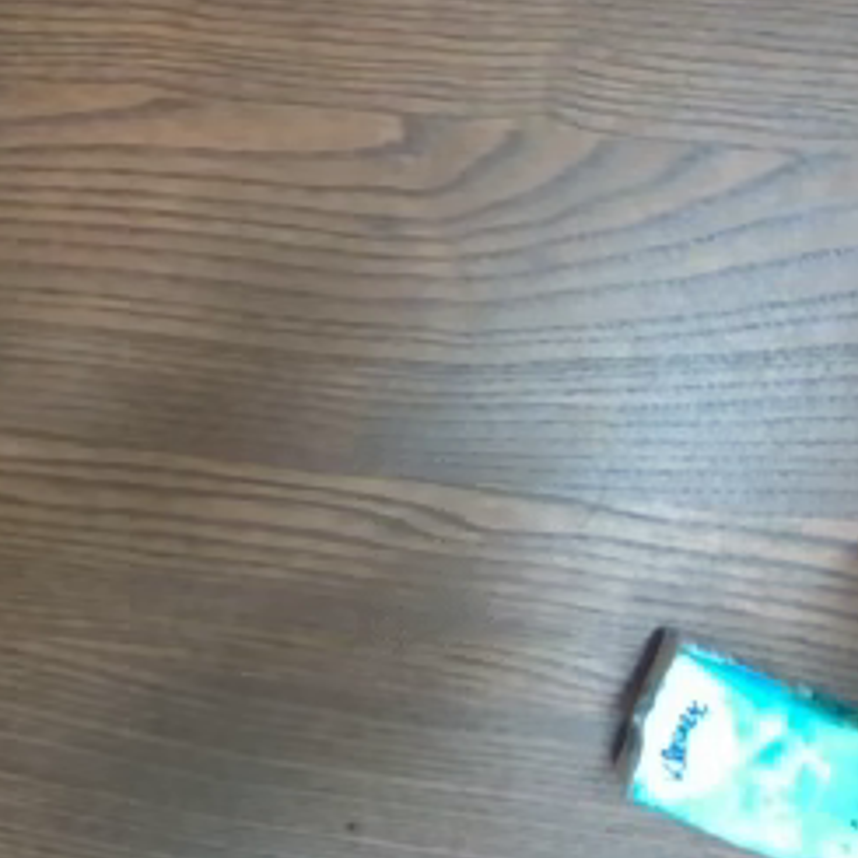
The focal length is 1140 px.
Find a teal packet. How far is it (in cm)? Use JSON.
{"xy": [754, 758], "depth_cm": 34.3}
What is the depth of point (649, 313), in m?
0.377
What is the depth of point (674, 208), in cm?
37.7
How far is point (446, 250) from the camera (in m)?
0.383
